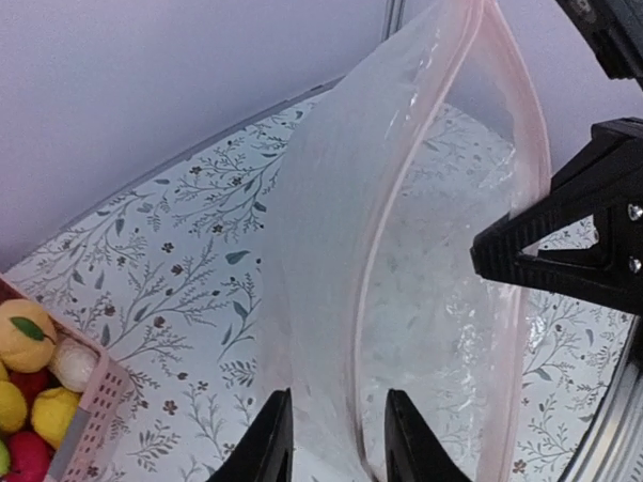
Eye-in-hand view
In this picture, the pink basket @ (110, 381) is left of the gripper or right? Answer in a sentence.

Relative to the end effector, the pink basket falls on the left.

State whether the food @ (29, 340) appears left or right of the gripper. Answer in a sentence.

To grasp the food @ (29, 340), the jaws have to slide left.

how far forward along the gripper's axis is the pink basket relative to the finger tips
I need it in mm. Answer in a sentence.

Along the tool axis, the pink basket sits beyond the tool tip by 138 mm.

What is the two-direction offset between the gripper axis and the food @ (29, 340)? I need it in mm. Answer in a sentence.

In the end effector's frame, pointing the fingers straight at the food @ (29, 340) calls for a shift of 298 mm left and 124 mm down.

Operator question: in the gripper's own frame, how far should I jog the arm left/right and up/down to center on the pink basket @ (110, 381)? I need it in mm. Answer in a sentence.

The in-plane displacement from the gripper axis to the pink basket @ (110, 381) amounts to 237 mm left and 193 mm down.

